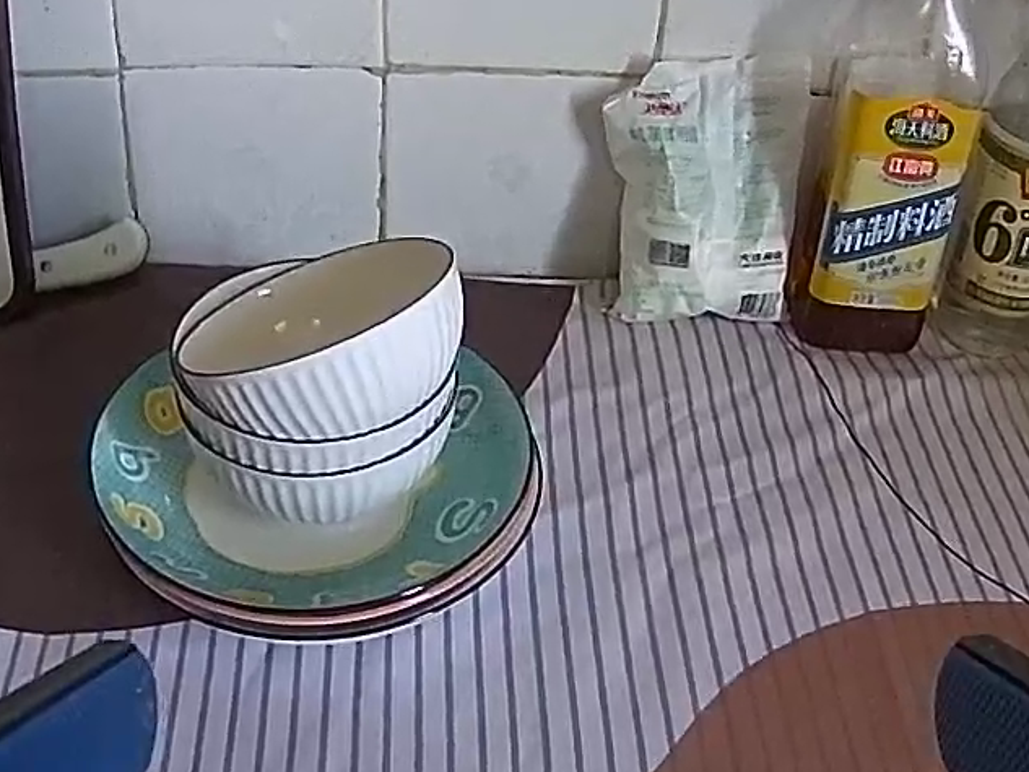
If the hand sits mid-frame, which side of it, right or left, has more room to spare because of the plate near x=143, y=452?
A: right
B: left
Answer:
A
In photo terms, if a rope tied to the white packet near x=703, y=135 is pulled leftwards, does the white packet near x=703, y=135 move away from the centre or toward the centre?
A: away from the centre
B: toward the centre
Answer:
B
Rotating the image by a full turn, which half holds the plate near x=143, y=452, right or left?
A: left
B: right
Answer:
A
